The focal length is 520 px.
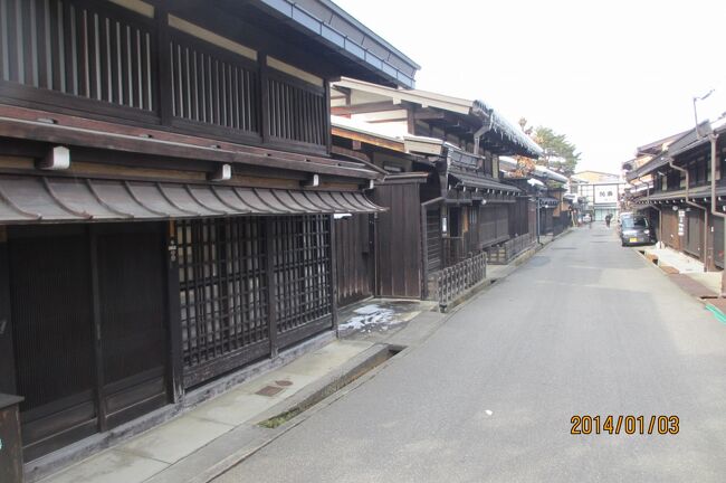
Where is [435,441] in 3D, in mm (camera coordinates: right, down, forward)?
(775, 2144, 5566)

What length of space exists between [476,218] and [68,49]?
1971cm

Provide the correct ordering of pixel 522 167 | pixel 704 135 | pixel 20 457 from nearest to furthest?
pixel 20 457
pixel 704 135
pixel 522 167

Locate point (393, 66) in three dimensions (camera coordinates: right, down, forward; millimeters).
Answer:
(566, -3224, 9547)

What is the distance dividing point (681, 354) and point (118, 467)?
28.4ft

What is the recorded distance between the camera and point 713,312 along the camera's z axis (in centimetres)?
1243

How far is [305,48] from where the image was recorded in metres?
8.93

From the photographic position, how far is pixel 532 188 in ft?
120

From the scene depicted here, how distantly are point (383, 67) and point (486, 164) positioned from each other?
61.1 feet

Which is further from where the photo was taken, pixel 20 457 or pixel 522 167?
pixel 522 167

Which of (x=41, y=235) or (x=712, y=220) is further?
(x=712, y=220)

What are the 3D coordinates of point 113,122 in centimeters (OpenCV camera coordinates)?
(-270, -129, 559)

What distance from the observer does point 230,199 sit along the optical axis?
6.21 m

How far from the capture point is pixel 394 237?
14.5 meters

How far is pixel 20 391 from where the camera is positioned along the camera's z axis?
15.3 ft

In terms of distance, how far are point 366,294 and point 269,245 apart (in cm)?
694

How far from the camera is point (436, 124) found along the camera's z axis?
19234mm

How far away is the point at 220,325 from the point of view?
23.7 ft

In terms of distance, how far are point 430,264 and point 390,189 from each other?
3.45 m

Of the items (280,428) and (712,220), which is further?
(712,220)

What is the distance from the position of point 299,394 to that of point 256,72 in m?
4.87

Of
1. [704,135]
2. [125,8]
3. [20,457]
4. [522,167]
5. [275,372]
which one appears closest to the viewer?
[20,457]

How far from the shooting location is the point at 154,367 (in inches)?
241
